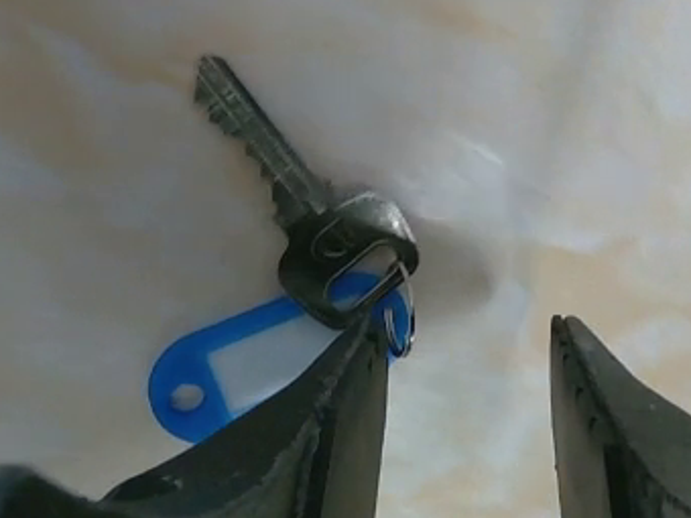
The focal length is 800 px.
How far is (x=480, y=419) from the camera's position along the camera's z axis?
0.553ft

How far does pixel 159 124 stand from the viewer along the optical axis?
13.3cm

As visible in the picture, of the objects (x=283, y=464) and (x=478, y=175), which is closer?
(x=283, y=464)

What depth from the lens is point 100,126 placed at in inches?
5.16

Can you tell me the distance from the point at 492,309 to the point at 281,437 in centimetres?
8.0

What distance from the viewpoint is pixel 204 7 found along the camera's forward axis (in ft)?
0.425

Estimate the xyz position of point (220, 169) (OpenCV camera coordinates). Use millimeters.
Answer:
(-21, -15, 138)

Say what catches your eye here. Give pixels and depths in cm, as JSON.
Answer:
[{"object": "blue key", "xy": [297, 198], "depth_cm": 14.1}, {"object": "blue plastic tag", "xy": [218, 366], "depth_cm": 14.8}]

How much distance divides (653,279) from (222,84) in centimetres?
10.2

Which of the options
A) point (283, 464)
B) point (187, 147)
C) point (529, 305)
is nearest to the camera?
point (283, 464)

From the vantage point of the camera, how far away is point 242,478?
0.080 meters

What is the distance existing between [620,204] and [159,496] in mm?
120

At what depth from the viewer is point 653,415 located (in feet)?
0.304

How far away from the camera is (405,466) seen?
6.56 inches

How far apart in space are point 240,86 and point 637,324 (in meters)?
0.101

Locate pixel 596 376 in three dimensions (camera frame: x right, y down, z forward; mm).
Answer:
(35, 16, 107)

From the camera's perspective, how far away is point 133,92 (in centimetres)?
13.1

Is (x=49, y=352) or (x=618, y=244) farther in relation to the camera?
(x=618, y=244)
